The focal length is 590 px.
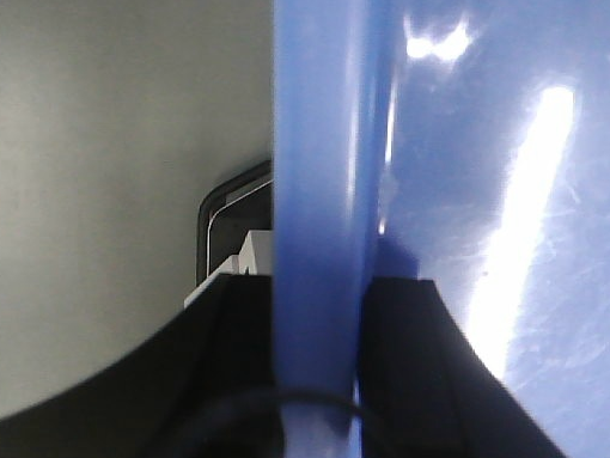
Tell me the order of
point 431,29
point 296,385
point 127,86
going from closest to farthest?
1. point 296,385
2. point 431,29
3. point 127,86

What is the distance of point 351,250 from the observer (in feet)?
0.335

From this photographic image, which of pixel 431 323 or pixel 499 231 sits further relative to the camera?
pixel 499 231

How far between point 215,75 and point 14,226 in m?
0.405

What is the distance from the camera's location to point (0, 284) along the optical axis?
97.0cm

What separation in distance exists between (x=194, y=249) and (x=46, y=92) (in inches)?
18.78

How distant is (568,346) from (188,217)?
1.071 meters

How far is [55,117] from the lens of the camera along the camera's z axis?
859 mm

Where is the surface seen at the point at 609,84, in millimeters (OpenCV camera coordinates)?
(66, -32, 128)

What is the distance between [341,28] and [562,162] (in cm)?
7.0

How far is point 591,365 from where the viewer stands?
15.5cm

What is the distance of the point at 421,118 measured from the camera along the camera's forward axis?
0.421ft

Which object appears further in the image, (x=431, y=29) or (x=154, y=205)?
(x=154, y=205)

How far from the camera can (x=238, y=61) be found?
109.7cm

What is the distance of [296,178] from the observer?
3.80 inches

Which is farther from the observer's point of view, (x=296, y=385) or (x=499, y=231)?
(x=499, y=231)

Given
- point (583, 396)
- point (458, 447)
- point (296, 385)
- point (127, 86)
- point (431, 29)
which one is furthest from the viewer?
point (127, 86)

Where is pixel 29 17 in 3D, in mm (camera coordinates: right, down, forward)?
(-412, -317, 885)

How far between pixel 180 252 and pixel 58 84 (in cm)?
46.5

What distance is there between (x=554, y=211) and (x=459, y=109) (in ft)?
0.112

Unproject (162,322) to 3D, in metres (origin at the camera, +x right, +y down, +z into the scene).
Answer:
(-0.302, 0.196, 1.280)

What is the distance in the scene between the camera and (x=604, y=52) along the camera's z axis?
0.125 meters

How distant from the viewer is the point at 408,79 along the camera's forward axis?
0.125m
